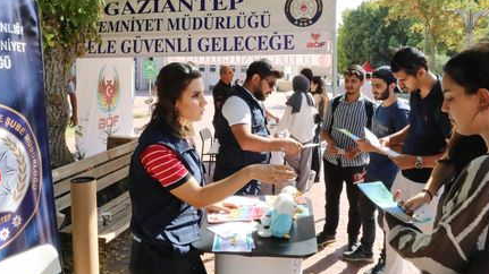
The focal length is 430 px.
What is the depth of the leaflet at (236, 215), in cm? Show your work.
Opposite edges: (207, 216), (265, 212)
Physical span ≈ 34.7 cm
Span in the image = √((265 − 207)² + (216 − 212)²) = 58 px
Depth = focal length × physical span / span in the image = 430 × 34.7 / 58 = 257.3 cm
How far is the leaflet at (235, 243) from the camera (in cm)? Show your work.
Opposite edges: (212, 245), (254, 243)
Physical span ≈ 21.1 cm
Span in the image = √((254 − 212)² + (245 − 243)²) = 42 px
Depth = focal length × physical span / span in the image = 430 × 21.1 / 42 = 216.0 cm
